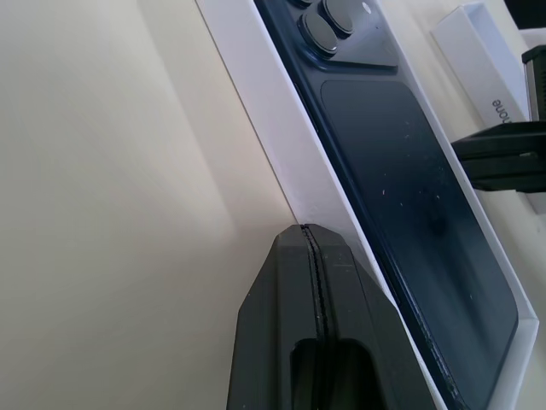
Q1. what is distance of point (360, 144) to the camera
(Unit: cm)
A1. 10.5 centimeters

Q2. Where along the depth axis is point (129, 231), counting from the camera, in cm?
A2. 8.1 centimeters

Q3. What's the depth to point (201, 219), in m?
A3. 0.092 meters

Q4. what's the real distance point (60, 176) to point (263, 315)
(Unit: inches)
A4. 2.2 inches

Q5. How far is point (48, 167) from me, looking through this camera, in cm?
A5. 7.5 centimeters

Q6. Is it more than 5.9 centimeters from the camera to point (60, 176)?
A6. yes

